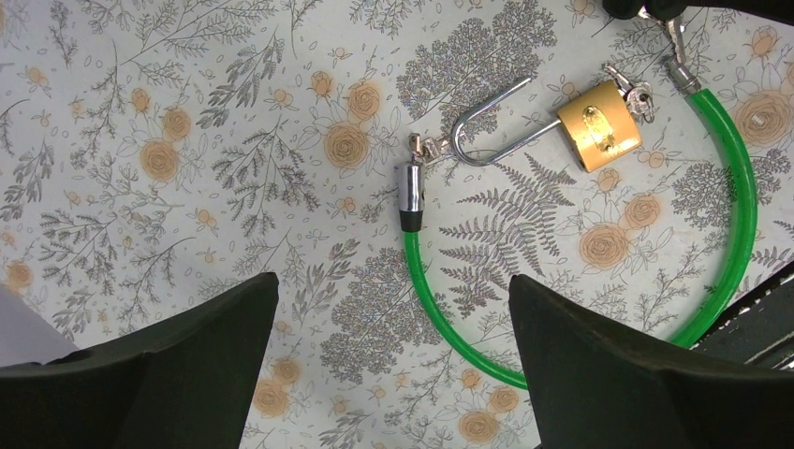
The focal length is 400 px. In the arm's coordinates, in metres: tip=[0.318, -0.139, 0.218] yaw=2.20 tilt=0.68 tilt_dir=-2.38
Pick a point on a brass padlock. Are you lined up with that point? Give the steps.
Brass padlock: pixel (596, 119)
Going straight down, the gripper lands at: (421, 206)
Gap right in the image ≈ 0.132 m
Gap up in the image ≈ 0.071 m
Image right, in the arm's axes = (cos(yaw), sin(yaw)) = (cos(2.20), sin(2.20)) = (-0.589, 0.808)
Image up, in the arm's axes = (-sin(yaw), cos(yaw)) = (-0.808, -0.589)
Move = gap right × image right + gap up × image up = 0.132 × (-0.589, 0.808) + 0.071 × (-0.808, -0.589) = (-0.135, 0.065) m
Target = tip + move = (0.318, -0.139) + (-0.135, 0.065) = (0.183, -0.074) m
Distance to move = √((-0.135)² + 0.065²) = 0.150 m
Lined up (within 0.02 m)? 0.150 ≥ 0.02, so no
